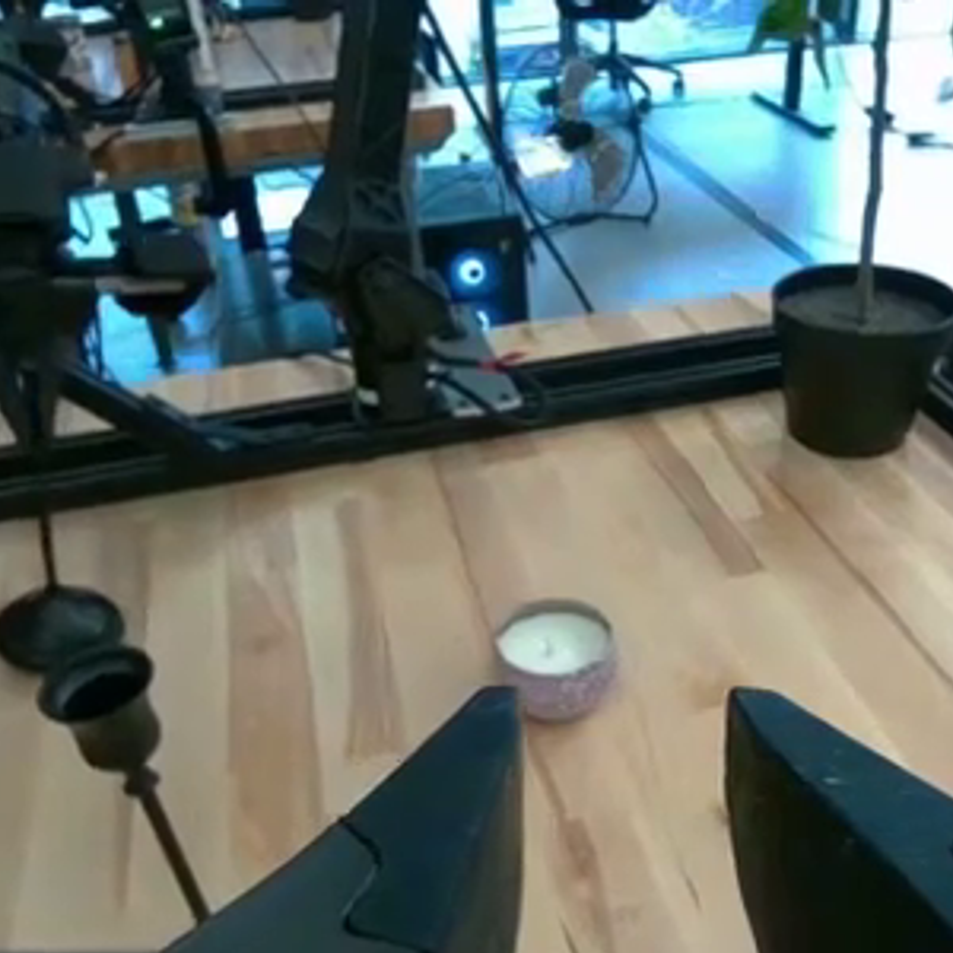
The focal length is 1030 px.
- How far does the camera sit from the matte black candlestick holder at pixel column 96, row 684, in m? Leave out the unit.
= 0.303
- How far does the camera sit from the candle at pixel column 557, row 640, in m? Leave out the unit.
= 0.512
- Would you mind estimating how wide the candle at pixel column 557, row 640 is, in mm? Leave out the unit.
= 54
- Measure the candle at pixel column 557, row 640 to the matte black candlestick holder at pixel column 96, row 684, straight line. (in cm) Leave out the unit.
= 25.1
